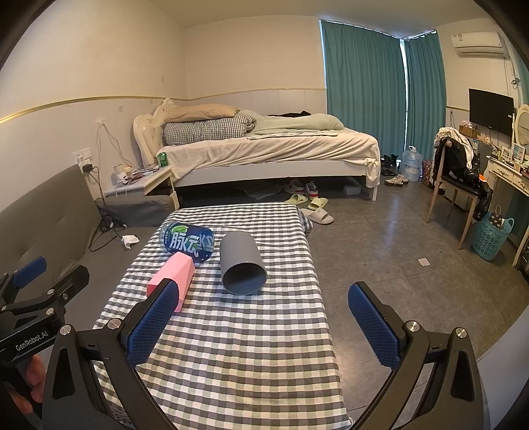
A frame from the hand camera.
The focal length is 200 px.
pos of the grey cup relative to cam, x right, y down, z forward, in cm (-3.4, 8.6, 34.2)
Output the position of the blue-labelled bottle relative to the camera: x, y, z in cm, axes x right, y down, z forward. (-12.7, 3.5, 36.7)
